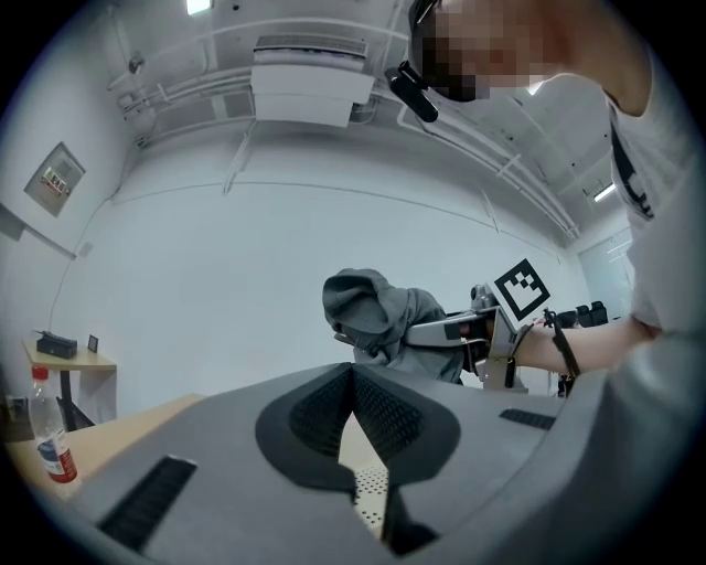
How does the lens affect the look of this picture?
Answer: The wide fisheye lens bends straight lines and leaves dark corners around the picture.
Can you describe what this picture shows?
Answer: A wide-angle view from a gripper shows a person with a pixelated face using another gripper device to hold up grey fabric in a white-walled room, with a bottle on a table to the left.
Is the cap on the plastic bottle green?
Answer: No, it's red.
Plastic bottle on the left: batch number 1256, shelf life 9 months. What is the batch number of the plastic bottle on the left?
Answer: The bottle's batch number is 1256.
The point near (x=375, y=320) closer than 10 centimetres to the lens? Return a boolean.
Answer: false
